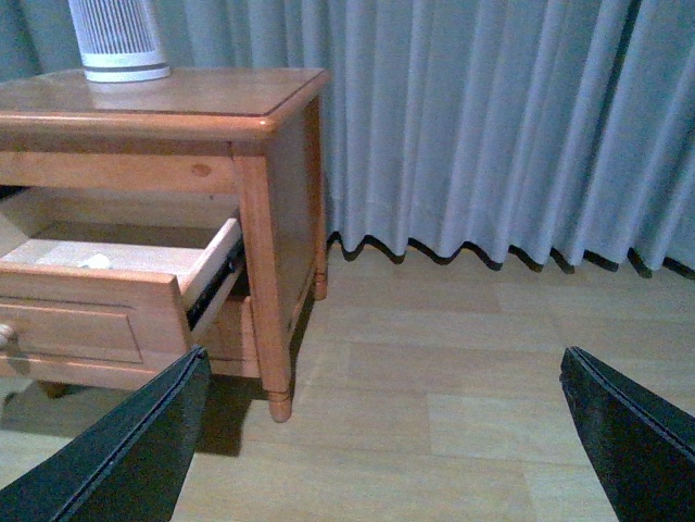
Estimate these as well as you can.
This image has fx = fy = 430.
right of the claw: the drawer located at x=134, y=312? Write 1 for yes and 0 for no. 0
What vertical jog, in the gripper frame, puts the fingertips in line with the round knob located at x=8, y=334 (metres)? You'd move 0.185 metres down.
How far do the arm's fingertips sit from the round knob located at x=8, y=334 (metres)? Around 0.444 metres, I'd say.
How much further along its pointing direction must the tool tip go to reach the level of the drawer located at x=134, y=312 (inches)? Approx. 8.8 inches.
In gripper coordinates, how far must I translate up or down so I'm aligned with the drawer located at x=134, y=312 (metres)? It's 0.151 metres down in the gripper's frame.
